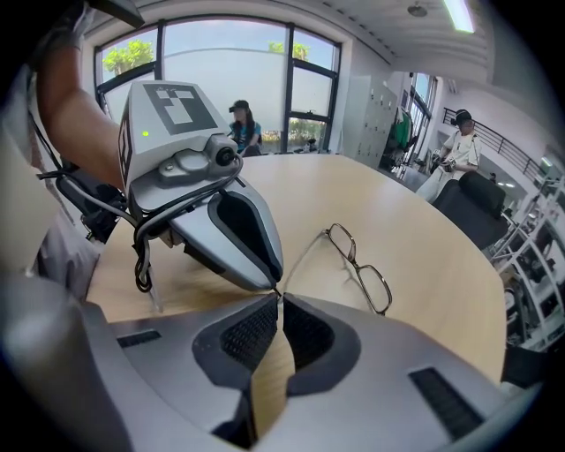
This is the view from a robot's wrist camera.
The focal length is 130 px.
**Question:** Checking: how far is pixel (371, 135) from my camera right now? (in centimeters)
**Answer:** Pixel (371, 135) sits about 168.5 centimeters away.

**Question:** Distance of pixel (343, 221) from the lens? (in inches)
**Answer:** Maybe 9.6 inches.

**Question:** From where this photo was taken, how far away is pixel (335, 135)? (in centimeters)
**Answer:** It's 201.6 centimeters away.

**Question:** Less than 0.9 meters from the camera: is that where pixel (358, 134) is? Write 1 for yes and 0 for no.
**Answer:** 0

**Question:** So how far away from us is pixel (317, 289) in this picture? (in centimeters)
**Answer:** 15.1 centimeters from the camera.

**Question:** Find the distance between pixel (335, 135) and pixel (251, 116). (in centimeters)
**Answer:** It's about 156.9 centimeters.

